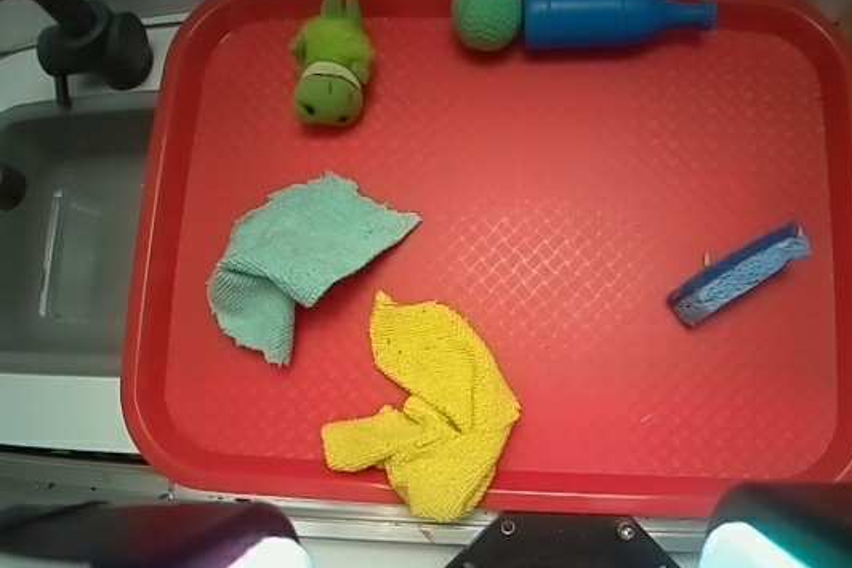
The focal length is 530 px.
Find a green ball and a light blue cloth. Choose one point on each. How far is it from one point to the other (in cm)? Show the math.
Green ball: pixel (486, 13), depth ≈ 27.6 cm
Light blue cloth: pixel (287, 256), depth ≈ 26.6 cm
Offset in the image plane ≈ 16.7 cm
Depth offset = 27.6 - 26.6 = 1.0 cm
Straight-line distance = √(offset in the image plane² + depth offset²) = √(16.7² + 1.0²) = 16.7 cm
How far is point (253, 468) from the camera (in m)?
0.274
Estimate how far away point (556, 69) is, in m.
0.298
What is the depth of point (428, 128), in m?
0.298
